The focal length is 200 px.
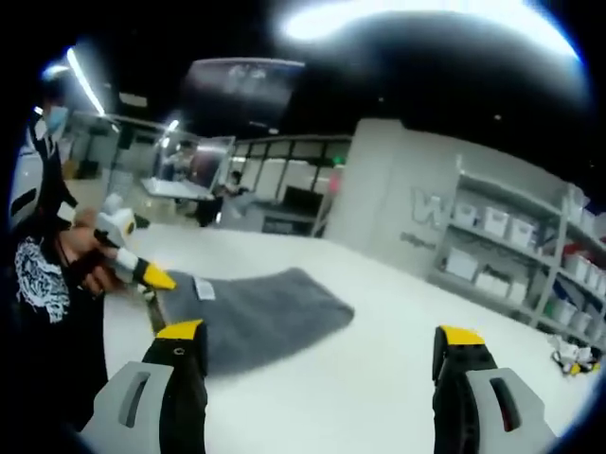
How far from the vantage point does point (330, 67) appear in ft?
6.685

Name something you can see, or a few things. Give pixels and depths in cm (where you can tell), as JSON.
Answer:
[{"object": "towel", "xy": [260, 313], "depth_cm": 29.0}, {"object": "black printed shirt", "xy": [43, 274]}, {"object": "label", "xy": [204, 288], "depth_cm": 27.8}]

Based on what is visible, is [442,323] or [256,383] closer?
[256,383]

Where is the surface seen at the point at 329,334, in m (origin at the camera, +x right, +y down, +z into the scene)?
(0.025, 0.174, 0.325)

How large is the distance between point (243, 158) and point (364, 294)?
6.471 metres

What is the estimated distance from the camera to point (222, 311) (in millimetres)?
259

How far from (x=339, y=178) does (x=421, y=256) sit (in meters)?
1.824

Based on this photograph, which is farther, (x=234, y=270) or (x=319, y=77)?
(x=319, y=77)

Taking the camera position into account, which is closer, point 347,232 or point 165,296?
point 165,296

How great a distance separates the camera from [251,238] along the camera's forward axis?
0.801 m

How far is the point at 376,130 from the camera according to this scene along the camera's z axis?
116.87 inches

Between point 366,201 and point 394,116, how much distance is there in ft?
5.189

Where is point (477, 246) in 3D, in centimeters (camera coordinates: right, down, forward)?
(219.7, 14.0, 205.6)

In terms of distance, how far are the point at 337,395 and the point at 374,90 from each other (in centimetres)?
322.7

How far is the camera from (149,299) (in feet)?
0.736

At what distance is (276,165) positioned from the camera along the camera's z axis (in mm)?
5170

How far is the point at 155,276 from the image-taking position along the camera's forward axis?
0.201m

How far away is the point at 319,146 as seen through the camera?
4441 millimetres
